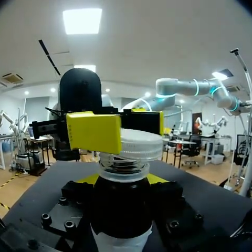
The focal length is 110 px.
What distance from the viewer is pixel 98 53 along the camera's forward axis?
1911 millimetres

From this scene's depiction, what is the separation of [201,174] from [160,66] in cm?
284.2

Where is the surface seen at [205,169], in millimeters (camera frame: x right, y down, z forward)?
(2180, 1163, 2304)

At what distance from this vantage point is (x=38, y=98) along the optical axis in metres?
3.742

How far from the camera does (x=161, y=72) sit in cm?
273.9

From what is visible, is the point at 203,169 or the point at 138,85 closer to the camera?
the point at 203,169

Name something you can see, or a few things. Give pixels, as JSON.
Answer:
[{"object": "white cap", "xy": [140, 145]}]

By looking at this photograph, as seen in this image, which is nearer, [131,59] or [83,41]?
[83,41]

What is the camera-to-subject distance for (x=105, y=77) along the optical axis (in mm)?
3095

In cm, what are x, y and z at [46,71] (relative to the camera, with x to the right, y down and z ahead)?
(-210.2, -151.9, 217.7)

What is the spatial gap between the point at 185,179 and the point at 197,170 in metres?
2.669

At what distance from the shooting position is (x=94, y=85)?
16.3cm

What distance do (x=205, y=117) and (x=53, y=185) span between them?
20.411 ft

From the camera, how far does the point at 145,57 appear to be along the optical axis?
6.896 ft

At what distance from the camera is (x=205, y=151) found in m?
3.543

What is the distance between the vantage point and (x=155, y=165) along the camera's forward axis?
24.74 inches

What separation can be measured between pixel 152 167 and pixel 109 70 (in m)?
2.813

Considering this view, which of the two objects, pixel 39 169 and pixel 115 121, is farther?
pixel 39 169
